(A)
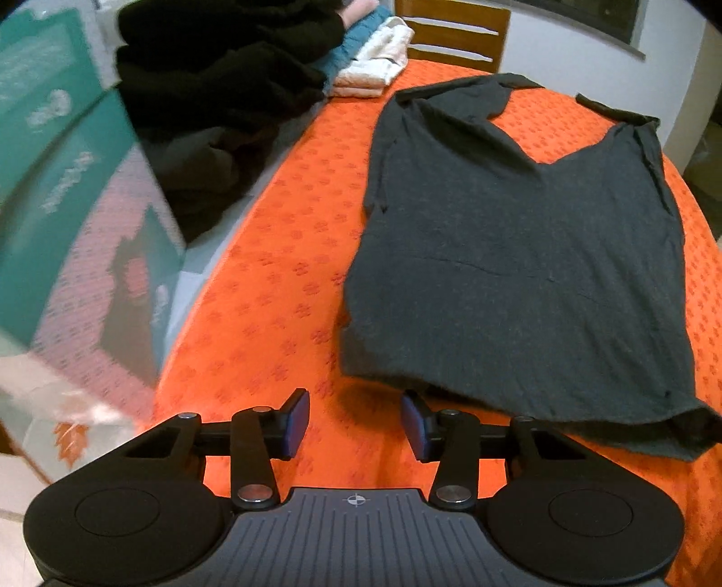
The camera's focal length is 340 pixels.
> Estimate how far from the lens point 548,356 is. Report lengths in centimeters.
about 17.8 cm
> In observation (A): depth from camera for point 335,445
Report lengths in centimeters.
about 16.4 cm
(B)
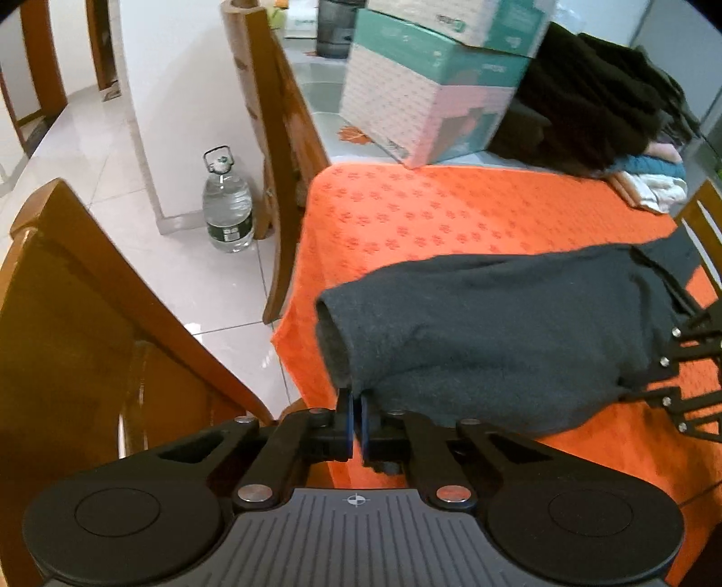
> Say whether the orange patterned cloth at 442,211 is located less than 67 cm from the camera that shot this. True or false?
true
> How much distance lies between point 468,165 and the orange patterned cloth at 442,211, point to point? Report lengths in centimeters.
about 10.9 cm
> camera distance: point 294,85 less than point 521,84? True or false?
false
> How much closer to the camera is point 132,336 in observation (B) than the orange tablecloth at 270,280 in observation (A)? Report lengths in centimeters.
6.4 cm
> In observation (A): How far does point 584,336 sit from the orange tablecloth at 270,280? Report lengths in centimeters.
about 21.7 cm
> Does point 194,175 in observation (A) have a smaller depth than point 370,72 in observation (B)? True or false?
true
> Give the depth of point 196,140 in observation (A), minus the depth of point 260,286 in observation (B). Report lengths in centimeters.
-90.4 cm
